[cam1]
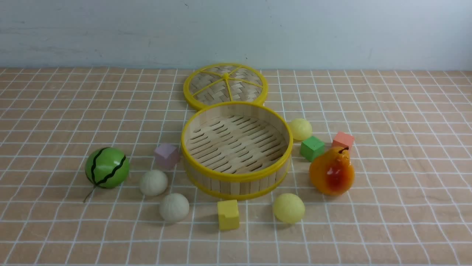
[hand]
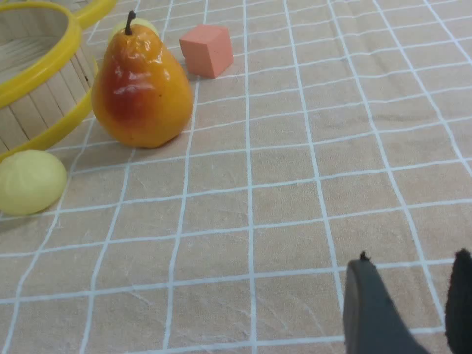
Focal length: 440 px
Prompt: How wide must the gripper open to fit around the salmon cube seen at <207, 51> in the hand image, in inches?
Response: 1.9 in

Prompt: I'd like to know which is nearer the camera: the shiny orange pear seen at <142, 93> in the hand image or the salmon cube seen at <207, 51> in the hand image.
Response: the shiny orange pear

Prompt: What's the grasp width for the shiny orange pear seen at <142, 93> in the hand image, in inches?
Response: 2.9 in

